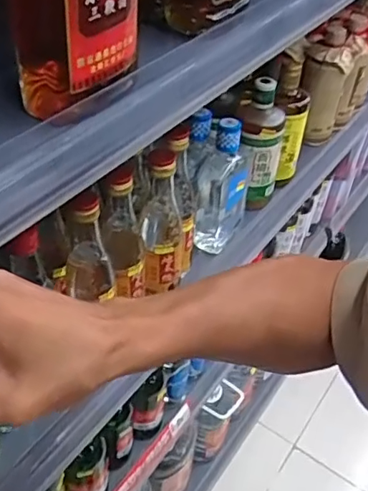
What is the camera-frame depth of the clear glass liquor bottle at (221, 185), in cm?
71.9
